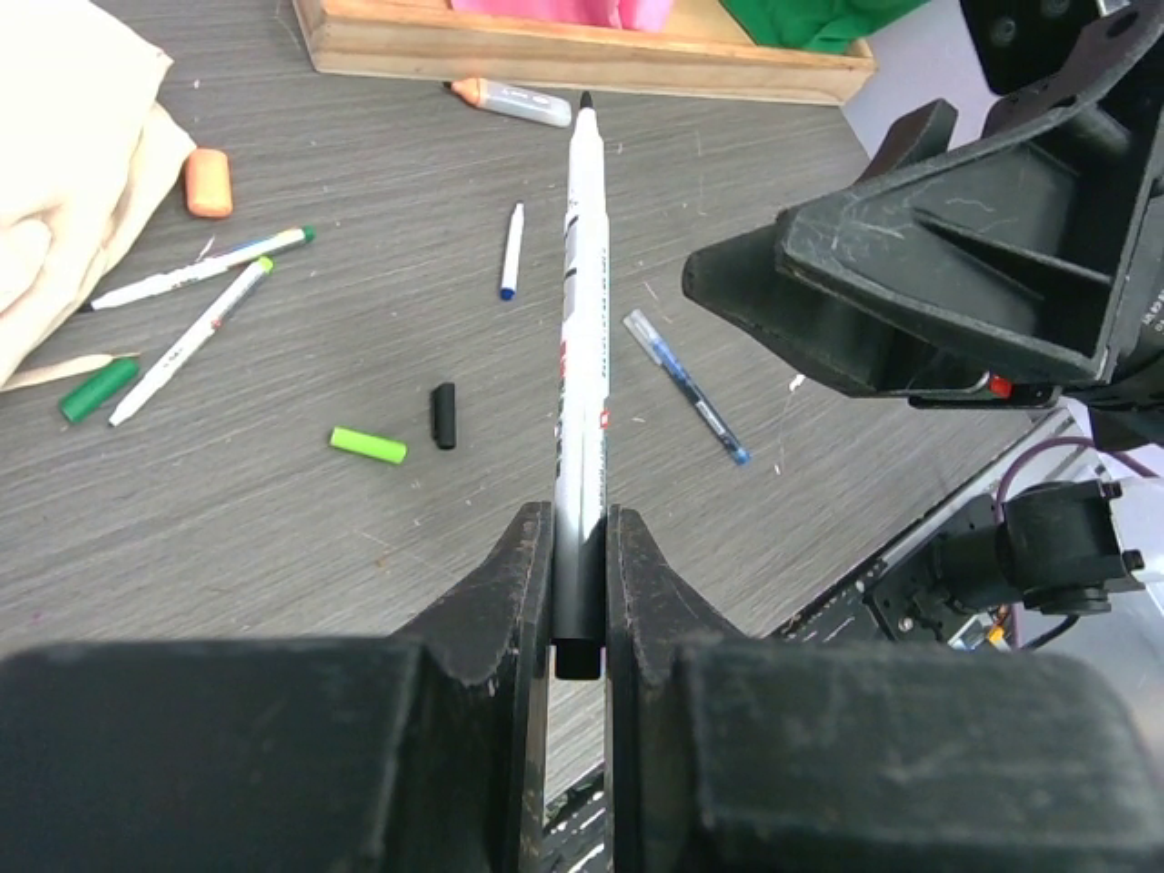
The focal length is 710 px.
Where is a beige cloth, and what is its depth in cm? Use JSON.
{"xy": [91, 146], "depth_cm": 36.2}
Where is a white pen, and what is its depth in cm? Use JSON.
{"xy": [204, 328], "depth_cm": 39.4}
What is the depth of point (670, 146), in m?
0.631
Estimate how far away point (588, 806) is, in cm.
40.4
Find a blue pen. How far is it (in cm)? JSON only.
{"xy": [637, 322], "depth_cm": 53.9}
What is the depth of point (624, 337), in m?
0.533
